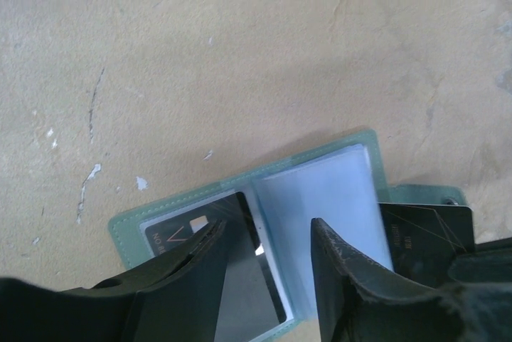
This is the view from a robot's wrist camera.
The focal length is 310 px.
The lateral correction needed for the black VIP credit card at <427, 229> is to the right.
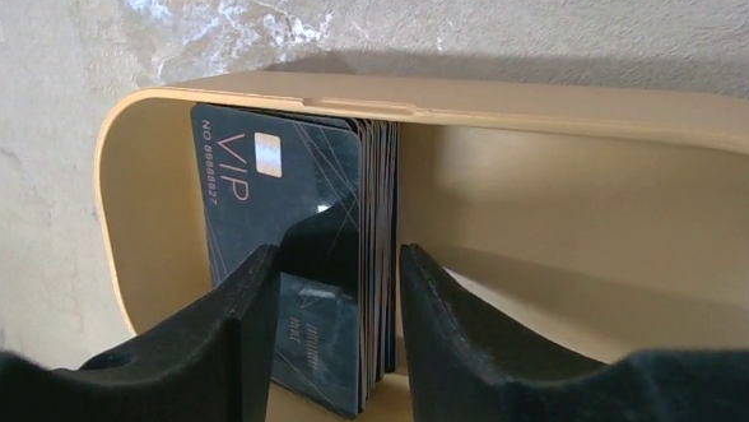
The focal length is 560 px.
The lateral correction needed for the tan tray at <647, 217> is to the right.
